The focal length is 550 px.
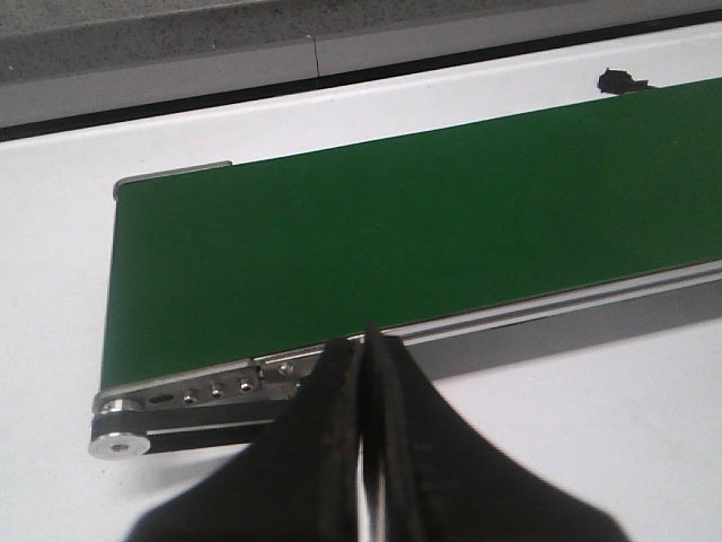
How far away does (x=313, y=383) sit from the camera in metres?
0.10

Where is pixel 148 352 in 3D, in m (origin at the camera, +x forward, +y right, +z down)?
(0.290, -0.111, 0.056)

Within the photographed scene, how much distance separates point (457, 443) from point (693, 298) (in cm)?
36.0

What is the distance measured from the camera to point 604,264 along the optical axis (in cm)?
31.3

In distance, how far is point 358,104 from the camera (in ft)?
1.74

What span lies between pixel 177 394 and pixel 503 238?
200 millimetres

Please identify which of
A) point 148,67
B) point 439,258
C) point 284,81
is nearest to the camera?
point 439,258

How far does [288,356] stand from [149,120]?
337 millimetres

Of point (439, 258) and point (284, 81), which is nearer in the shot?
point (439, 258)

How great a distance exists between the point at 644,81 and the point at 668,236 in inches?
10.26

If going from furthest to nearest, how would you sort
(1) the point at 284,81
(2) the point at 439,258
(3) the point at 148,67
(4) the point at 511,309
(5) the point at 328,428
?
(1) the point at 284,81 → (3) the point at 148,67 → (2) the point at 439,258 → (4) the point at 511,309 → (5) the point at 328,428

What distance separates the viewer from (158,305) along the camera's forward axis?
0.31 metres

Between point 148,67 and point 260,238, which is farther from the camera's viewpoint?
point 148,67

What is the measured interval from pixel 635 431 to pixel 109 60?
0.48 metres

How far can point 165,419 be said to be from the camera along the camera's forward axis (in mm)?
271

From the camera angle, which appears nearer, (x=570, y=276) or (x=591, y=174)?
(x=570, y=276)

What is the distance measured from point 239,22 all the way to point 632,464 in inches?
17.07

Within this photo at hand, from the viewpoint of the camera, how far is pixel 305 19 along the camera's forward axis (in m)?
0.48

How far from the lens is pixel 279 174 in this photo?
373mm

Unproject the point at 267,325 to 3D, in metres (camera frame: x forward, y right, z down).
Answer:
(0.297, -0.051, 0.043)

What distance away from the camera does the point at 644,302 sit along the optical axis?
0.37 m

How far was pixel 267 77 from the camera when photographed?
53.1 cm

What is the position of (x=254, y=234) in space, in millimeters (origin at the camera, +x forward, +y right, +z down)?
(341, -66, -7)
